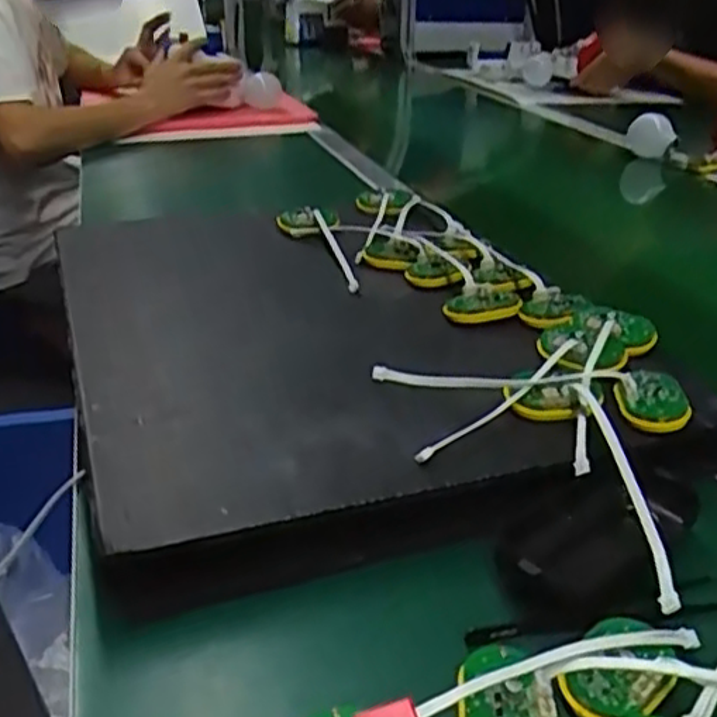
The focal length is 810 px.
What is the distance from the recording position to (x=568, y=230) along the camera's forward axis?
1.566 meters

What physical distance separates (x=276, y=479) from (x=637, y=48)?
1227 mm

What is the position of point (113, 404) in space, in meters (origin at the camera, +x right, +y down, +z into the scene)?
(-0.137, 0.026, 0.454)

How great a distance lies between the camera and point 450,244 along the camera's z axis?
0.647m

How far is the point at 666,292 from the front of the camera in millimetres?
1311

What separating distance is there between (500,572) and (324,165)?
80.3 cm

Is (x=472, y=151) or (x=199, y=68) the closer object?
(x=199, y=68)

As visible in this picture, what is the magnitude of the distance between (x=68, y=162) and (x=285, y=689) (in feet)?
3.829

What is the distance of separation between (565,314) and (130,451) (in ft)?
0.971

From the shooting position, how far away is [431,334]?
534 mm

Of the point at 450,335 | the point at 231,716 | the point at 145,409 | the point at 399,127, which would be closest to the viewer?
the point at 231,716

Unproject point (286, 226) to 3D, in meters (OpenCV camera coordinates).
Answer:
(-0.061, -0.113, 0.694)

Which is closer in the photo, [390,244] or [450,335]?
[450,335]

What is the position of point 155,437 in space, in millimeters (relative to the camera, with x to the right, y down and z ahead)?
(-108, 42, 432)

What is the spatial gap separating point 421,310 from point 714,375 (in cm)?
78.8

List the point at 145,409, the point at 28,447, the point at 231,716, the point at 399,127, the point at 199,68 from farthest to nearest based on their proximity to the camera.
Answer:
1. the point at 399,127
2. the point at 199,68
3. the point at 28,447
4. the point at 145,409
5. the point at 231,716

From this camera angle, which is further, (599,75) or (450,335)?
(599,75)

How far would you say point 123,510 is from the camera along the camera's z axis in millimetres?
372

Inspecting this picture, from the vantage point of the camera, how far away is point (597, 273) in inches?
59.04

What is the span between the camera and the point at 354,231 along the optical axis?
669 millimetres

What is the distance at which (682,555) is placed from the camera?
0.385 meters

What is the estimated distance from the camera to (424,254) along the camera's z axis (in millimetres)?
619

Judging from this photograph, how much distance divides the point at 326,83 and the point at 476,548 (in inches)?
69.52
